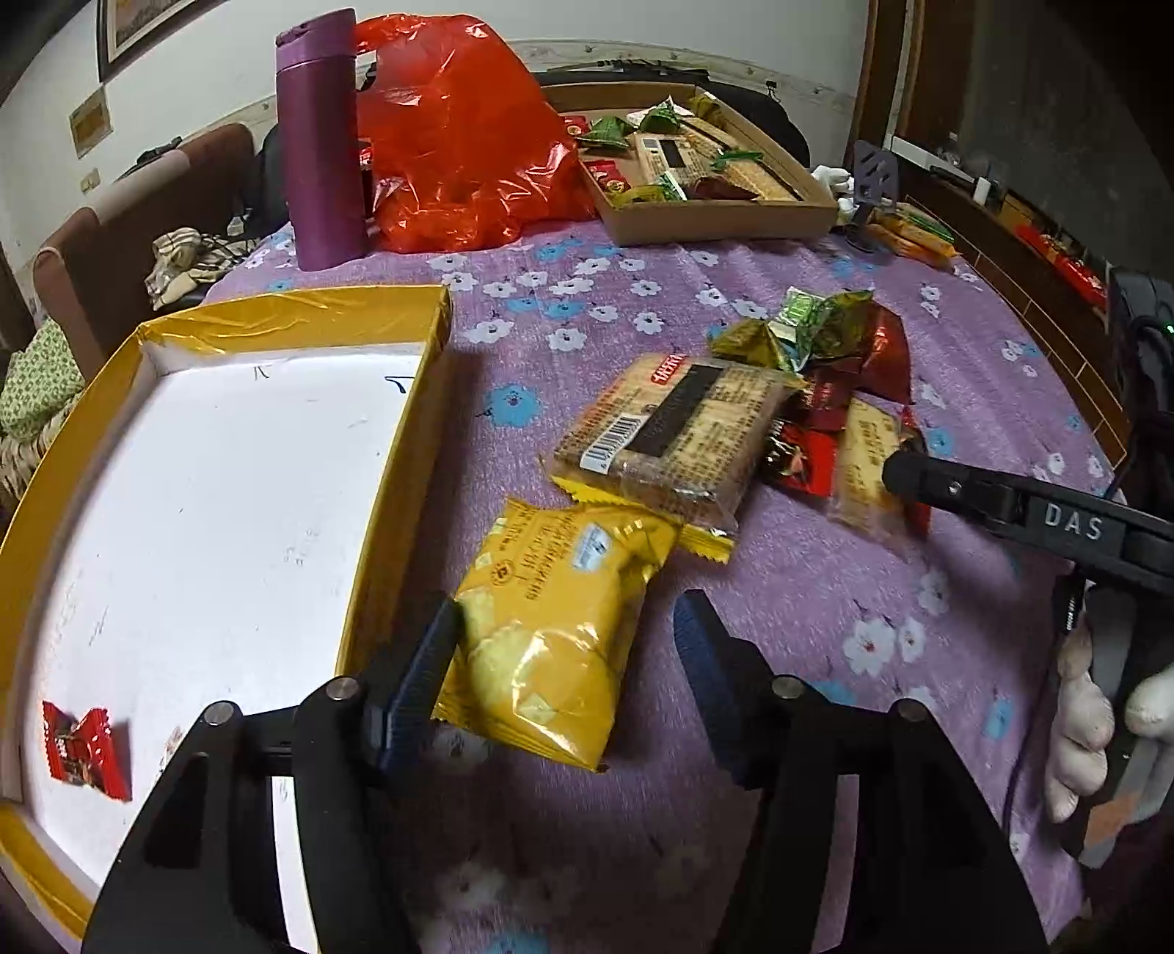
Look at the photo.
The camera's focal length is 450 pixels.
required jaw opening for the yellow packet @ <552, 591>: 4.9 cm
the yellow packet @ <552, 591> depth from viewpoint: 11.5 cm
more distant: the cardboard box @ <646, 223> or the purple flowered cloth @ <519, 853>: the cardboard box
